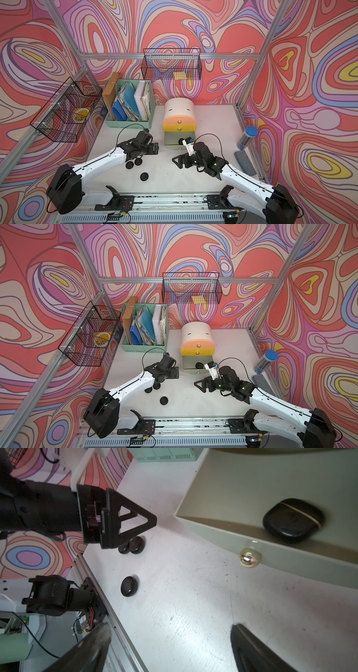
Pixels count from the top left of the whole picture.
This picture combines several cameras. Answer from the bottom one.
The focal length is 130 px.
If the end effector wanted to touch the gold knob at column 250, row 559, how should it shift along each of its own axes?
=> Right by 89 millimetres, up by 23 millimetres and forward by 69 millimetres
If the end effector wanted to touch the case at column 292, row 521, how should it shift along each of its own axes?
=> Right by 146 millimetres, up by 59 millimetres and forward by 96 millimetres
